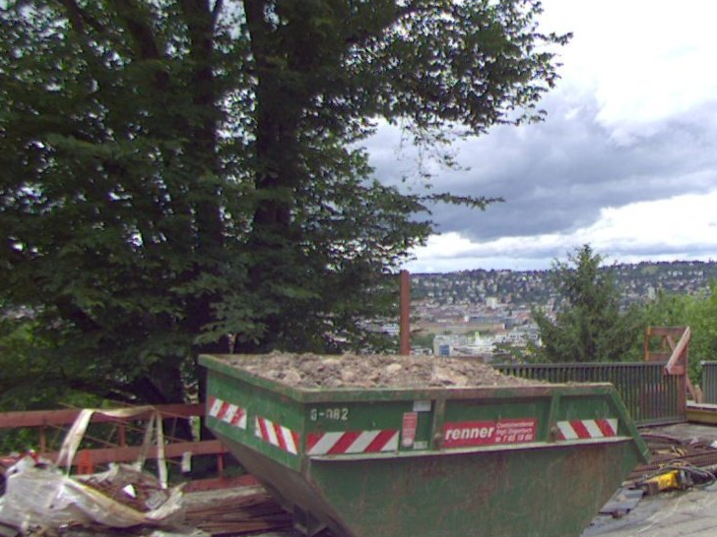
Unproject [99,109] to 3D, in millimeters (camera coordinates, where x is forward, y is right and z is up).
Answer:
(10879, -2702, 1598)

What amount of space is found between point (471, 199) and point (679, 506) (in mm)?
3906

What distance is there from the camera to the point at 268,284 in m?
11.1

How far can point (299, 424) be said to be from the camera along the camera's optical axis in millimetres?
6498

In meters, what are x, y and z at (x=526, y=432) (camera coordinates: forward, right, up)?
(7.35, 1.29, -1.21)

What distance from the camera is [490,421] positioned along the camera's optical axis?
7163 mm

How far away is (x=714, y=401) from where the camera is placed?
16.6 m

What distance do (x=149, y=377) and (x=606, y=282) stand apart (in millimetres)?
30980

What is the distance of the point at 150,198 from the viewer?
11.1 meters

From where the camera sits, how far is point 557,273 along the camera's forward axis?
42.5m

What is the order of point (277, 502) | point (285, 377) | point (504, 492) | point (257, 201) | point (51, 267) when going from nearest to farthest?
point (285, 377) < point (504, 492) < point (277, 502) < point (51, 267) < point (257, 201)

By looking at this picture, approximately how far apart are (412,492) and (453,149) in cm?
1123

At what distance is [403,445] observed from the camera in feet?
22.3

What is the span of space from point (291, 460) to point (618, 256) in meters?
37.9

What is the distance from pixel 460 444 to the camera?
701 cm

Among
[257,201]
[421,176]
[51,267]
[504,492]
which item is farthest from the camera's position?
[421,176]

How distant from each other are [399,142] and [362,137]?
1730mm

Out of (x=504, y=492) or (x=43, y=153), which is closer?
(x=504, y=492)

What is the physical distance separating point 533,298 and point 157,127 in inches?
1341

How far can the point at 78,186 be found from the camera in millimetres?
10707

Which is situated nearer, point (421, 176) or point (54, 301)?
point (54, 301)

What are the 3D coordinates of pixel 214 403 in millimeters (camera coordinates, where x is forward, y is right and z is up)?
(7809, -1121, -1029)

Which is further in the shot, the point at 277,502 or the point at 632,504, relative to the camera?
the point at 632,504
